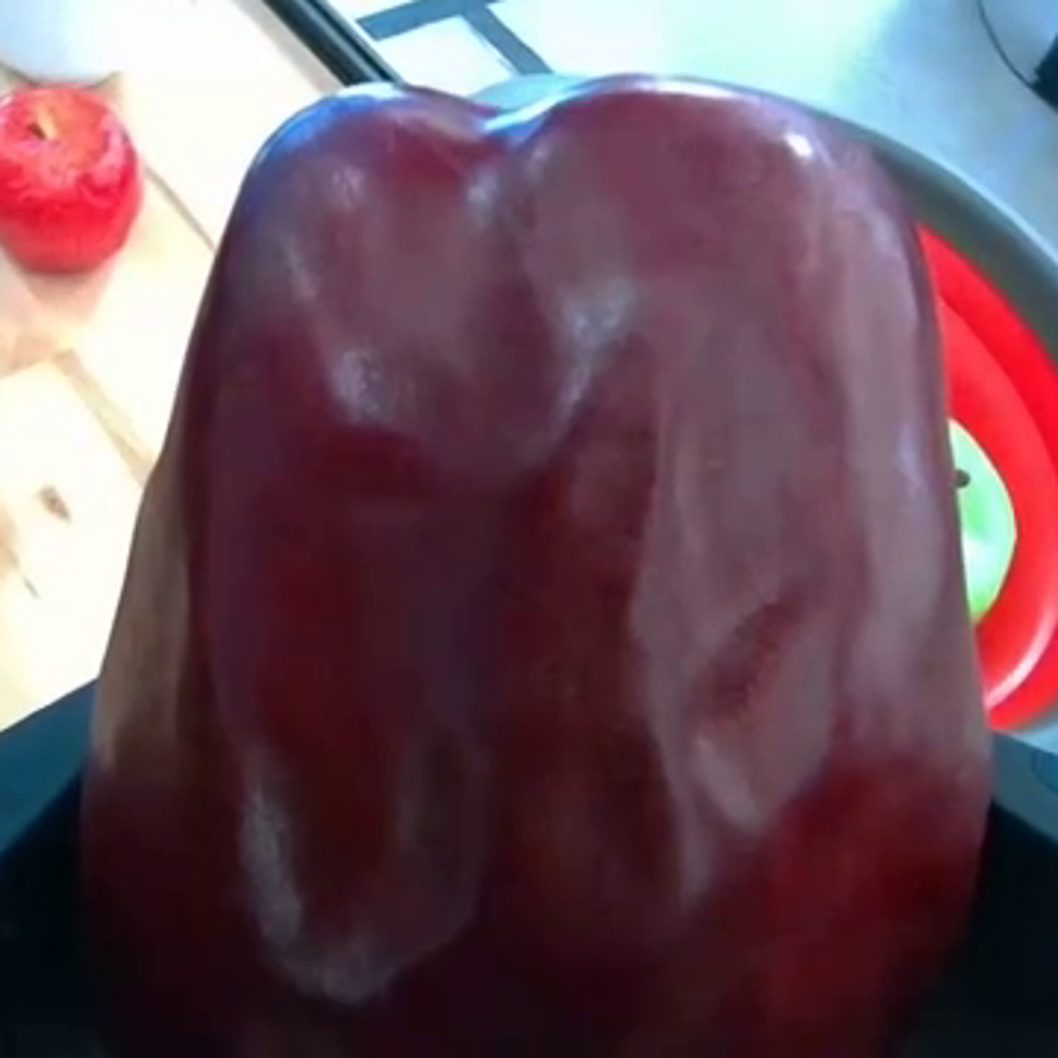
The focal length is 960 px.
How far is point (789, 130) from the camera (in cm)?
6.7
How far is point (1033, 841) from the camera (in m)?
0.063
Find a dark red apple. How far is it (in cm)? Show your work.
Position in the image: (54, 166)
Opposite edges: (38, 89), (74, 270)
Size in pixels = sqrt((74 - 38)^2 + (270 - 89)^2) = 185 px
Real size ≈ 7.9 cm
Distance = focal length * real size / size in pixels = 960 * 7.9 / 185 = 41.0 cm
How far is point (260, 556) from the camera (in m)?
0.062
